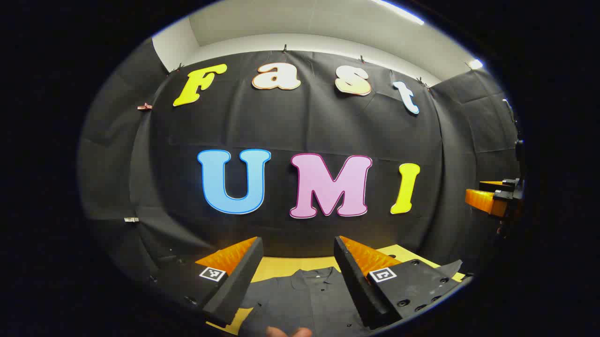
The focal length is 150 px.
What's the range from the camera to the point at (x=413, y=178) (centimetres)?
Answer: 62.6 centimetres.
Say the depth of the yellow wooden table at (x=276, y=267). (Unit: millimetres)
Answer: 591 millimetres.
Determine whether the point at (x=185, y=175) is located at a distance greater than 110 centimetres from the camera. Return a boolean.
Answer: False
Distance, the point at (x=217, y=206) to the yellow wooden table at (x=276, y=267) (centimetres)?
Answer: 43.6 centimetres.
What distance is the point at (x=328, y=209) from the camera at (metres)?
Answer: 0.618 metres.
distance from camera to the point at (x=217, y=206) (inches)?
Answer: 23.1 inches.
